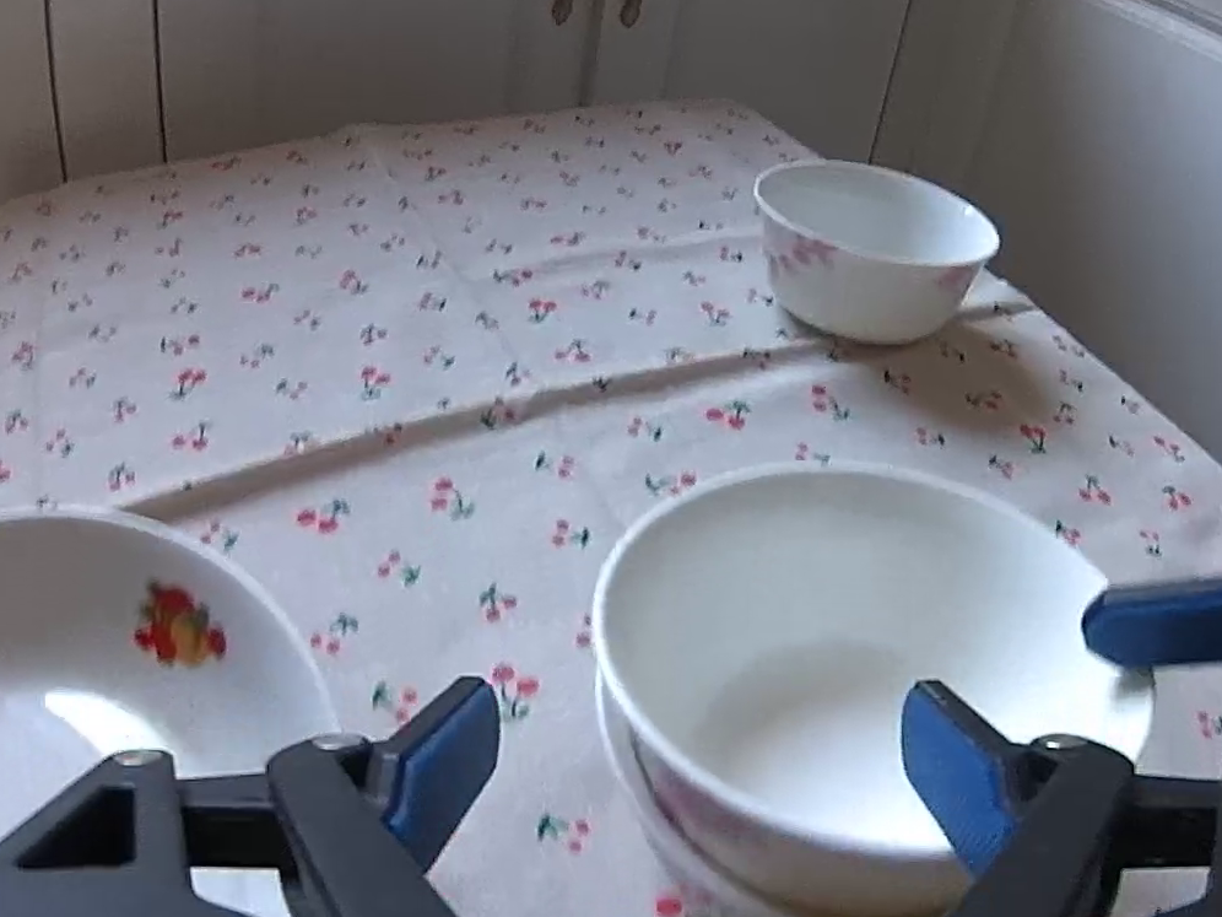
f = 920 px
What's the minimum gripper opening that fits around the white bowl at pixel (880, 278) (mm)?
Around 90 millimeters.

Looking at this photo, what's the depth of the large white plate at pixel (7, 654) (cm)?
Around 19.0 centimeters.

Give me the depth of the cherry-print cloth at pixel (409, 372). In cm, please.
Around 33.5 centimeters.

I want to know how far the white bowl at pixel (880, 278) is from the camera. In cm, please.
Around 35.2 centimeters.

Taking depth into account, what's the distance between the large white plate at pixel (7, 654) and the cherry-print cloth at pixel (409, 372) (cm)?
Around 18.5 centimeters.

